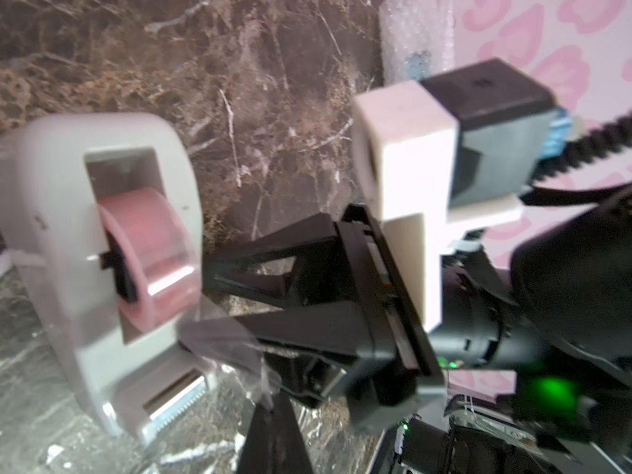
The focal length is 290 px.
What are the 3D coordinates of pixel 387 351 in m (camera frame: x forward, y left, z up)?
(0.118, -0.027, -0.041)

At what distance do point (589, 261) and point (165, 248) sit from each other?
160mm

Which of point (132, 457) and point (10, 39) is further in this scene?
point (132, 457)

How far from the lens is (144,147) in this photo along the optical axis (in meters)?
0.091

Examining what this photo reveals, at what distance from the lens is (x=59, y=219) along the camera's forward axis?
0.235 ft

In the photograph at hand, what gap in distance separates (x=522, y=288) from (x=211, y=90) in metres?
0.189

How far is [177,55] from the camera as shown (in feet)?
0.488

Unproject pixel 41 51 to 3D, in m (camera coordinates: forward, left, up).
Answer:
(0.101, 0.106, 0.068)

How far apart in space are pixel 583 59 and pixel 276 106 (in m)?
0.484

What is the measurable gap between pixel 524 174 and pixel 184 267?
0.348ft

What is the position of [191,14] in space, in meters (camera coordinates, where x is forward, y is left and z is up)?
(0.155, 0.068, 0.115)

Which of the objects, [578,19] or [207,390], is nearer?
[207,390]

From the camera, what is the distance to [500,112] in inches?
3.14

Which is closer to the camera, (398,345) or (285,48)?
(398,345)

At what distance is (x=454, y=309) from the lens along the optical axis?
0.156 m

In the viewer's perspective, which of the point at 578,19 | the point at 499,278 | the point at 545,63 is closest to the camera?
the point at 499,278

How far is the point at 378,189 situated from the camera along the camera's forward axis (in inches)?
3.59

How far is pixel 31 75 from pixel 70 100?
14mm

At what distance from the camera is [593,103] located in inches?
18.87

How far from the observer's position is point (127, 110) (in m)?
0.129

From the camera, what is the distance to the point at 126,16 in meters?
0.127

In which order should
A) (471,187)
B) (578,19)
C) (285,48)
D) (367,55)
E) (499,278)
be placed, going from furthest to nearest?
(578,19) → (367,55) → (285,48) → (499,278) → (471,187)
